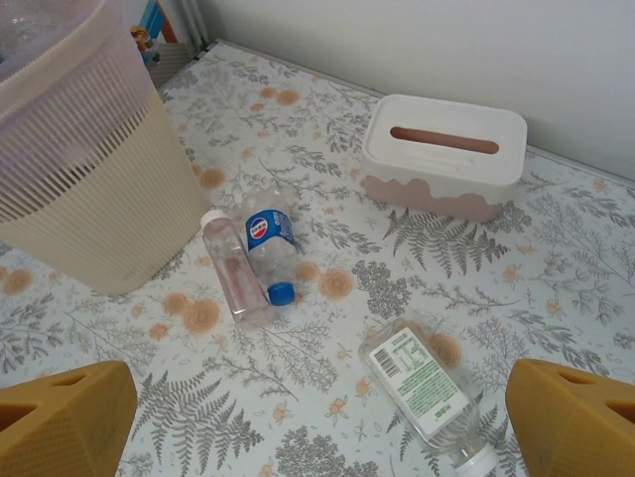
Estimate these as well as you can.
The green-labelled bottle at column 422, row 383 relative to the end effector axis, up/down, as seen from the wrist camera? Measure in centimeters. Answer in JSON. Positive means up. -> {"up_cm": -22.7}
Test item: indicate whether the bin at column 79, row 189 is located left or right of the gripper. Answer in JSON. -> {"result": "left"}
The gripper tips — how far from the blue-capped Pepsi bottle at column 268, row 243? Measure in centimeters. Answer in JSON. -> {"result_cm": 38.2}
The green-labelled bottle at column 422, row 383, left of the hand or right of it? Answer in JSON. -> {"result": "right"}
